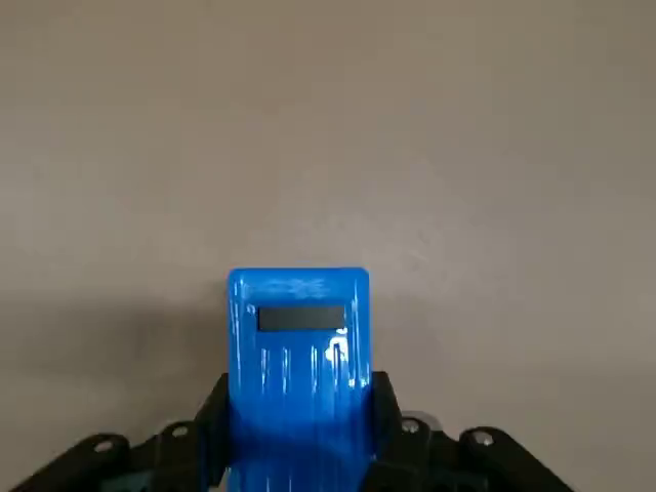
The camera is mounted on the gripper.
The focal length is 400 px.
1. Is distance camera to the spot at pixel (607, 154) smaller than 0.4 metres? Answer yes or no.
Yes.
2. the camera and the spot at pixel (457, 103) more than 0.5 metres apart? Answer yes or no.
No.
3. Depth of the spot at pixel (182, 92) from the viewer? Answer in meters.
Approx. 0.201 metres.
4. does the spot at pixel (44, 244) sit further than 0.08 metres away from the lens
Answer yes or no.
Yes.
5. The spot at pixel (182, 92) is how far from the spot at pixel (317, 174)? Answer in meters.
Approx. 0.081 metres.
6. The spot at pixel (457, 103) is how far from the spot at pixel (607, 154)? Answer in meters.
Approx. 0.088 metres.
